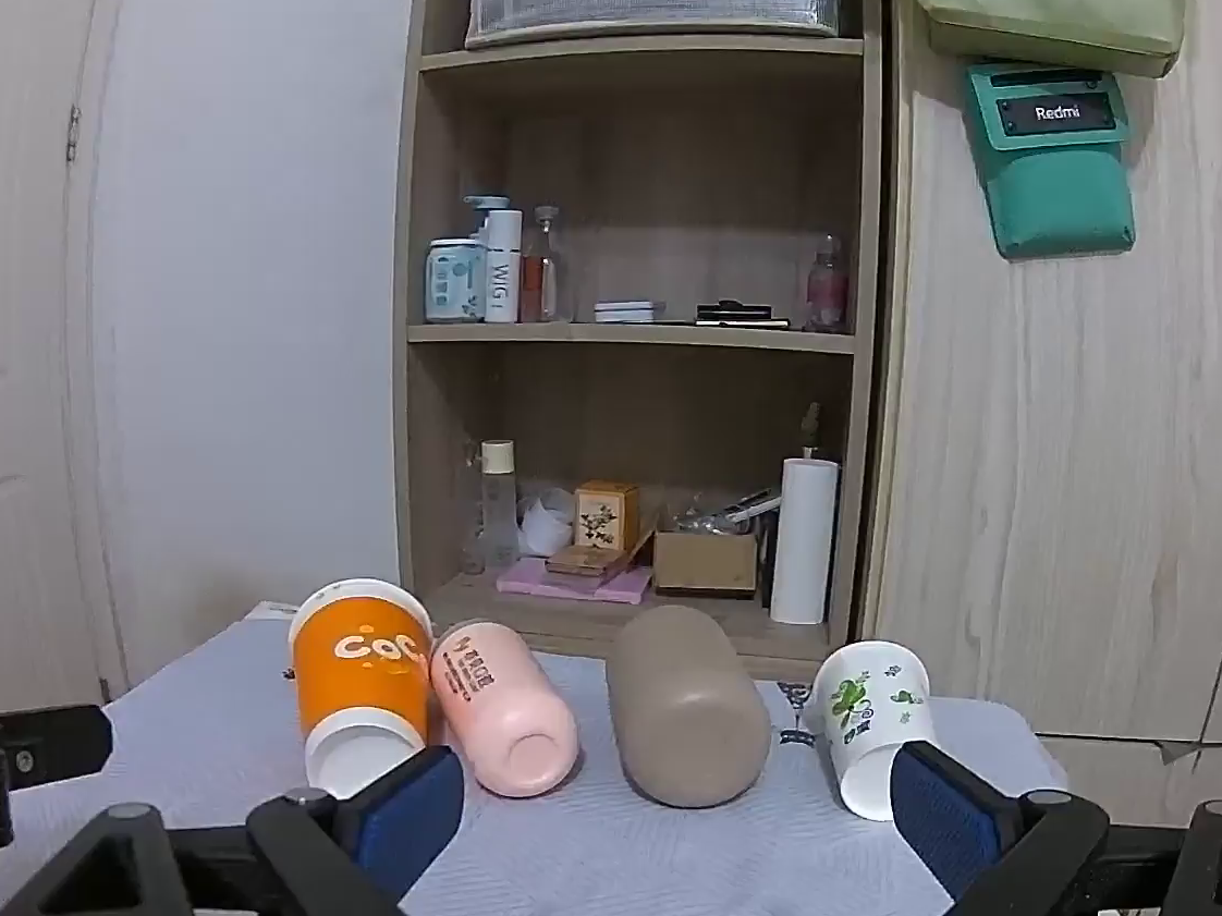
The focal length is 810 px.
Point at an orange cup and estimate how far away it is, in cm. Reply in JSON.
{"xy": [359, 638], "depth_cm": 39.6}
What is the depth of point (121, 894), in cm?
6.9
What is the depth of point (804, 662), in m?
0.789
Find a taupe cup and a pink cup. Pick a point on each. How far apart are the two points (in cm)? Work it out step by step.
Taupe cup: pixel (693, 727), depth ≈ 37.2 cm
Pink cup: pixel (511, 727), depth ≈ 37.0 cm
Gap across the image ≈ 8.5 cm
Depth gap = 37.2 - 37.0 = 0.2 cm
Total distance = √(gap across the image² + depth gap²) = √(8.5² + 0.2²) = 8.5 cm
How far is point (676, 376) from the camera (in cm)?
102.0
